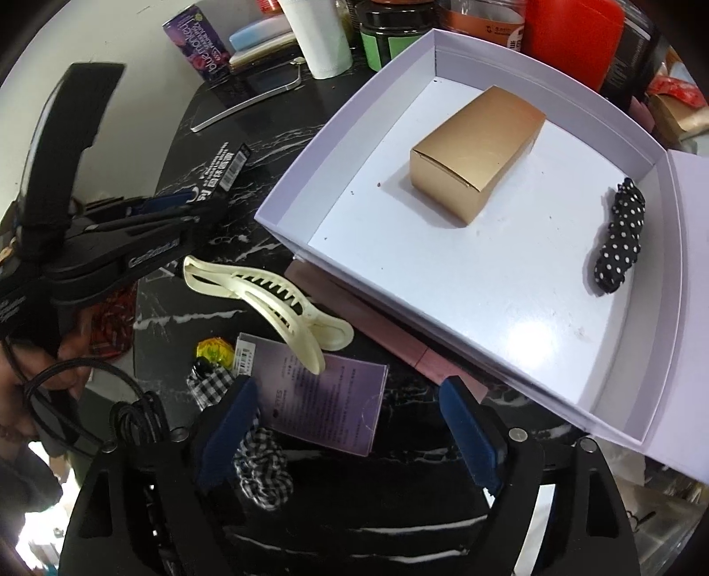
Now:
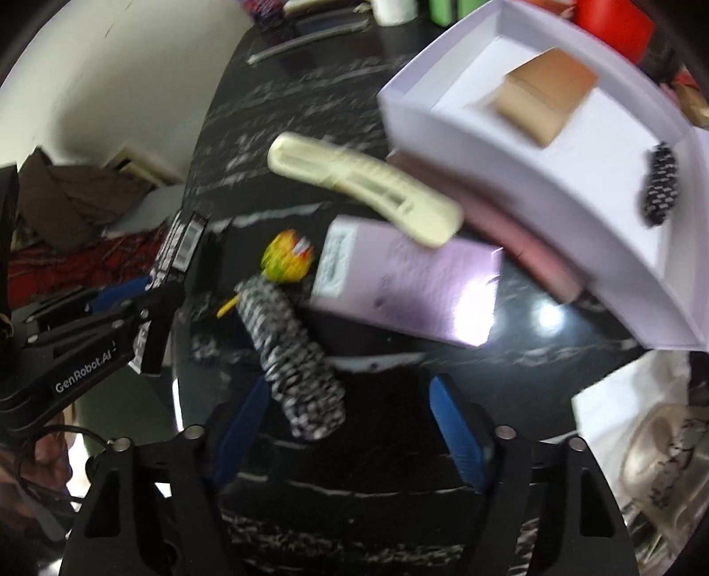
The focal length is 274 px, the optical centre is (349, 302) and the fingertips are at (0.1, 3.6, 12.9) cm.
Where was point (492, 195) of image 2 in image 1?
[385, 309]
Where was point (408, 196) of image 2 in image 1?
[292, 321]
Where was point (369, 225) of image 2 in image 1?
[265, 343]
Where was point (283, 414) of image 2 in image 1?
[233, 490]
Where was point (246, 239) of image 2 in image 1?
[184, 335]
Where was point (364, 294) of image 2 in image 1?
[264, 404]
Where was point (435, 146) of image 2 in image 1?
[320, 263]
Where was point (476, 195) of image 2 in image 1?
[370, 308]
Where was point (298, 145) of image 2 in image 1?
[202, 266]
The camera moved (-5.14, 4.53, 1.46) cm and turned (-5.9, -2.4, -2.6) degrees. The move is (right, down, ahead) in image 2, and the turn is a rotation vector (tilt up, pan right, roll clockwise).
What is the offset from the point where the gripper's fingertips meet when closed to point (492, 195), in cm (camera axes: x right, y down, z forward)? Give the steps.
In image 1: (385, 309)
Lens distortion: too large to triangulate
Depth ~ 12.2 cm
Right of the camera ~ 7.5 cm
Down from the camera ~ -5.6 cm
Offset = (right, down, depth) - fingertips = (7.5, -5.6, 12.2) - (0.1, 3.6, 12.9) = (7.4, -9.2, -0.7) cm
Between the fingers? no
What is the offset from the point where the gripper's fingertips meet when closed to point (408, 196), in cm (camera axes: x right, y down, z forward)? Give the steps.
In image 1: (292, 321)
Lens distortion: small
Corrected for the turn = (292, 321) rotated by (5.9, 2.4, 2.6) degrees = (304, 290)
Shift in x = 304 - 408 = -104 px
Pixels from centre = 304 - 349 = -45 px
Depth = (focal length * move right - pixels from centre * move ahead) / shift = (274 * (-5.14) - (-45) * 1.46) / (-104) = (-1408.36 - (-65.7)) / (-104) = -1342.66 / (-104) = 12.9 cm
Right of the camera ~ 3.0 cm
Down from the camera ~ -5.4 cm
Offset = (right, down, depth) - fingertips = (3.0, -5.4, 12.9) - (0.1, 3.6, 12.9) = (2.9, -9.0, 0.0) cm
Between the fingers? no
